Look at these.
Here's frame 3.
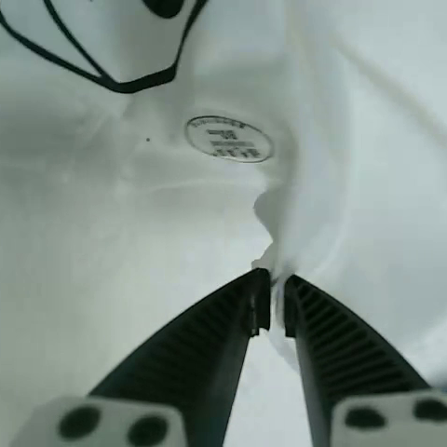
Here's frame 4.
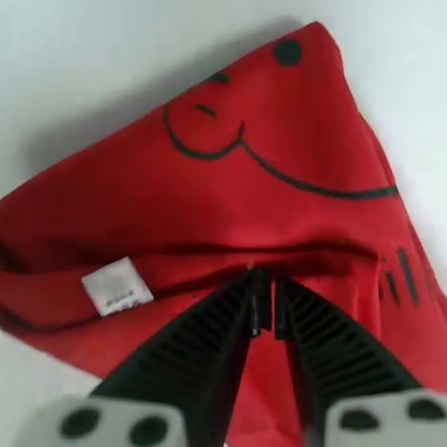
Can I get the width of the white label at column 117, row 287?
0.018 m.

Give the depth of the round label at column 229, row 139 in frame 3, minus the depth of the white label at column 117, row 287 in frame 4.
0.031 m.

